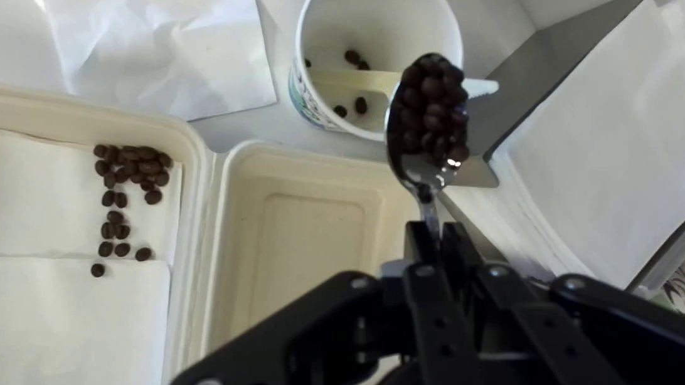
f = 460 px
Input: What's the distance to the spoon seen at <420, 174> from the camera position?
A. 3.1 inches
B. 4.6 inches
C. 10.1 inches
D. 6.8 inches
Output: D
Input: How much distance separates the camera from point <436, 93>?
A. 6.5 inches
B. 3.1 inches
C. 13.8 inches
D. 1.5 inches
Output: A
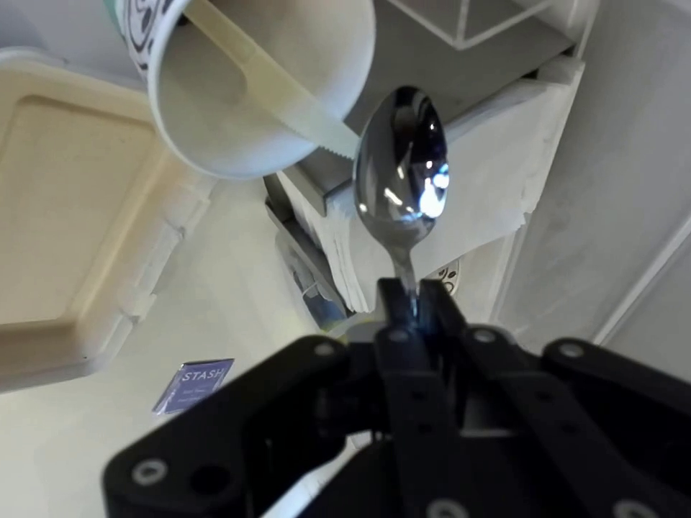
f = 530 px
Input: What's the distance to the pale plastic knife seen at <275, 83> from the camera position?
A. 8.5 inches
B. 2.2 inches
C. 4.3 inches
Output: A
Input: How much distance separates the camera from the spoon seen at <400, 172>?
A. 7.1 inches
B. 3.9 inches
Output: A
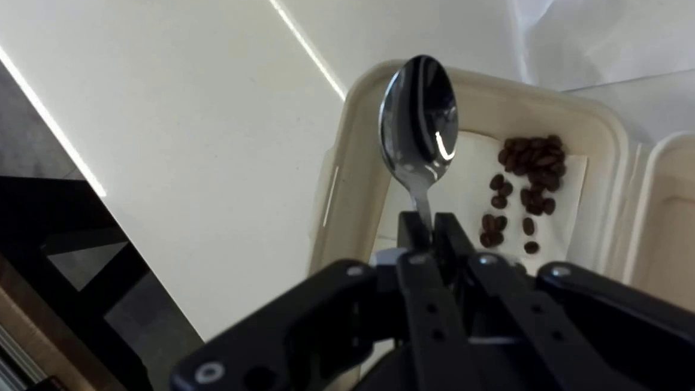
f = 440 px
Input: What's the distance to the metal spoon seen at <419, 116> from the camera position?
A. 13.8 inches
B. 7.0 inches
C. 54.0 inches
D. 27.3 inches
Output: B
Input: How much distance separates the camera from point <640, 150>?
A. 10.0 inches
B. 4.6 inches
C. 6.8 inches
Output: A
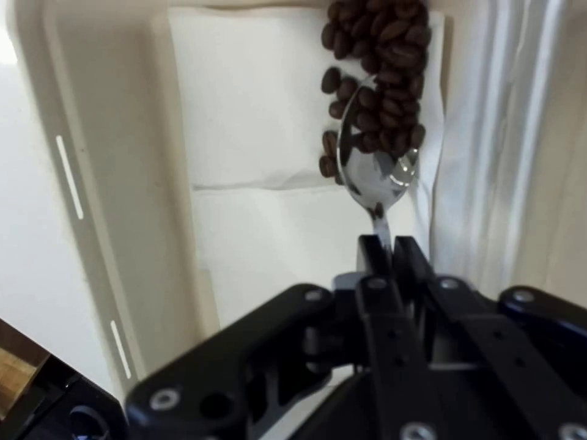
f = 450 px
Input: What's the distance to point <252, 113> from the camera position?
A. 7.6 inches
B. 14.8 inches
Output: A
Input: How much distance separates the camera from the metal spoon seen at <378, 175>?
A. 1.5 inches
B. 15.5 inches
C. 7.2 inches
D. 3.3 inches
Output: C
